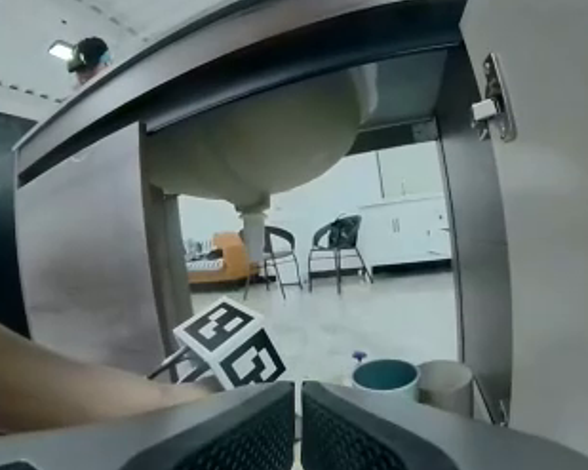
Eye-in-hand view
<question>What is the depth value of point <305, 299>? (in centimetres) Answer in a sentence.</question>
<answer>The z-distance from the camera to point <305, 299> is 241.9 centimetres.</answer>
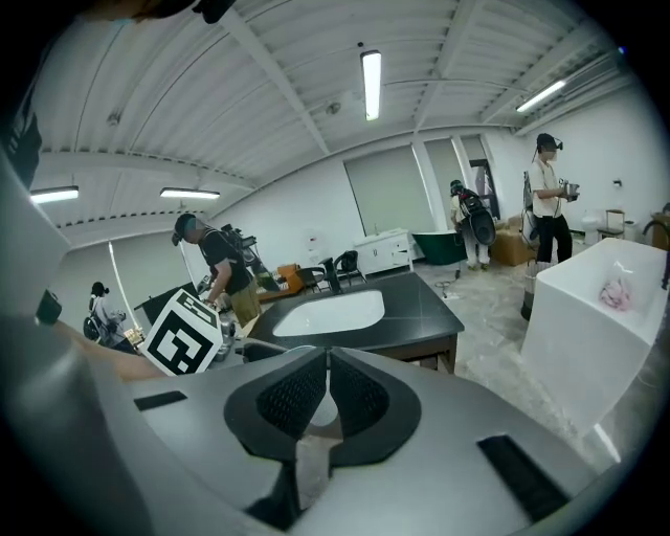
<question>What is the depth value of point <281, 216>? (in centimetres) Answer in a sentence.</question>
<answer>The z-distance from the camera to point <281, 216> is 351.8 centimetres.</answer>
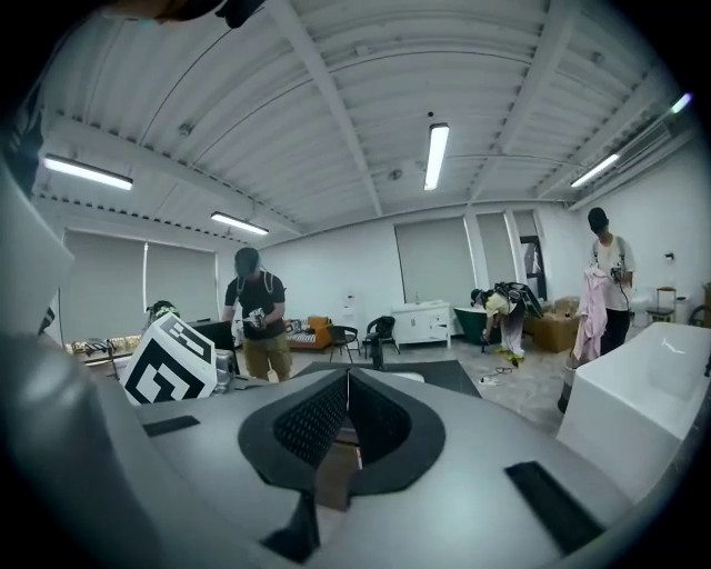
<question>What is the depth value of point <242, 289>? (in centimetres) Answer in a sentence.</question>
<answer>The z-distance from the camera to point <242, 289> is 118.3 centimetres.</answer>
